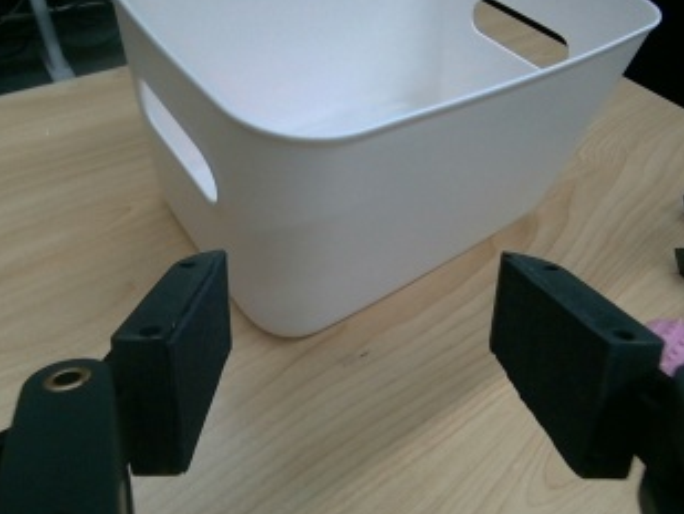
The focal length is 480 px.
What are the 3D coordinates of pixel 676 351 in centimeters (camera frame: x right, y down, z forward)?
(16.6, 4.7, 24.6)

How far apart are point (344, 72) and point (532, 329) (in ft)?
1.102

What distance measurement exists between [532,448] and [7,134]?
41.6 centimetres

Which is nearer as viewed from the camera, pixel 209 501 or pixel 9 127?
pixel 209 501

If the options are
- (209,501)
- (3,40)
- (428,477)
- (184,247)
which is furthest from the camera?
(3,40)

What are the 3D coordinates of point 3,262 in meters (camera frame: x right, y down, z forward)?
(-0.206, 0.003, 0.279)

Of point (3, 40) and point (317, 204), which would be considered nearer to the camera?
point (317, 204)

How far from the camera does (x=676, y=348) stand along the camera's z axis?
247mm

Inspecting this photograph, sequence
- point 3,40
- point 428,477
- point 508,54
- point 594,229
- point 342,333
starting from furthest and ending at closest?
point 3,40, point 594,229, point 508,54, point 342,333, point 428,477

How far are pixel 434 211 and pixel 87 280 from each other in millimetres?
206

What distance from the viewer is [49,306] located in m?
0.265

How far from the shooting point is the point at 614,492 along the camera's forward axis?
248 millimetres

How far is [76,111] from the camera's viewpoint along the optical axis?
37.9 centimetres

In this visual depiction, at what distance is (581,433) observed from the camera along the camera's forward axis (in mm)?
73

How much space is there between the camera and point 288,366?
0.266m

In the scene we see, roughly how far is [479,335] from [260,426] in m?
0.142

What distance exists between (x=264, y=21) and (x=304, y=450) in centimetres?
26.4

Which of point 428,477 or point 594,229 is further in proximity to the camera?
point 594,229

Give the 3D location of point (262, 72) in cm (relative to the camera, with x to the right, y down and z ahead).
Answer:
(-5.6, -13.0, 33.6)

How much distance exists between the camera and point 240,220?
0.666ft

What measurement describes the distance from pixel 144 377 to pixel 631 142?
0.504 metres

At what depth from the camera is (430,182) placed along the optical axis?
0.215 metres

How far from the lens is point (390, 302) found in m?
0.303
